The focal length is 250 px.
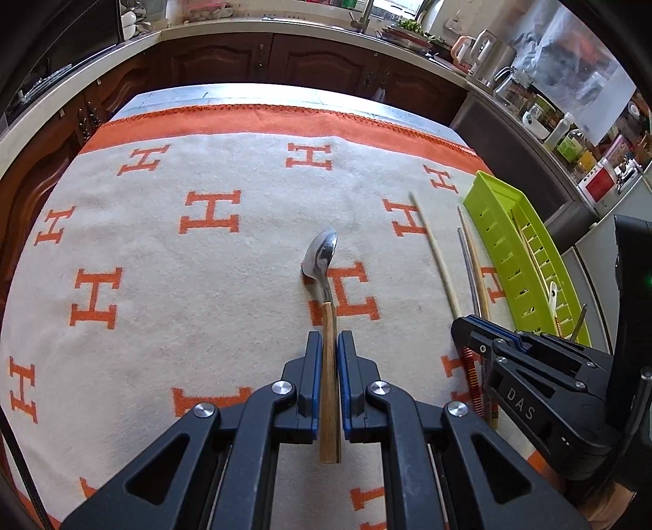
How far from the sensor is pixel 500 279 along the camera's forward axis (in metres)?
0.22

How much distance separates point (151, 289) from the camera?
133mm

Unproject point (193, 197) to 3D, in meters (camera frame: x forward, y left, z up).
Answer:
(0.176, 0.106, 0.065)

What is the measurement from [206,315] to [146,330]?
0.133 ft

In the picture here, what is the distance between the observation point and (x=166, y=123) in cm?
22.1

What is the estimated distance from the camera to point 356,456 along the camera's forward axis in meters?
0.12

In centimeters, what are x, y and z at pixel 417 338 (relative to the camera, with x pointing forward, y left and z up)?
(16.3, -6.5, -4.3)

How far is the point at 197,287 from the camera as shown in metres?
0.14

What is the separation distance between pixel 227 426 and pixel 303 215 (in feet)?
0.53

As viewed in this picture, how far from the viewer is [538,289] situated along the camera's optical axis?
0.549 ft

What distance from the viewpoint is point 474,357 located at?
164 mm

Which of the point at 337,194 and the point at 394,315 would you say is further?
the point at 337,194

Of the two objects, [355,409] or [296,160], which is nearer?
[355,409]

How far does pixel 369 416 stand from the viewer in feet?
0.23

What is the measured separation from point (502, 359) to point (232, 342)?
0.15 m

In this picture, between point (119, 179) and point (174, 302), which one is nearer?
point (174, 302)

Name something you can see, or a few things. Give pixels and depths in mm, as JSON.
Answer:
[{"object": "green tray", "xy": [525, 253], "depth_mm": 181}, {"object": "blanket", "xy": [162, 253], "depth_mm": 147}]

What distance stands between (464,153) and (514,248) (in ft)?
0.90
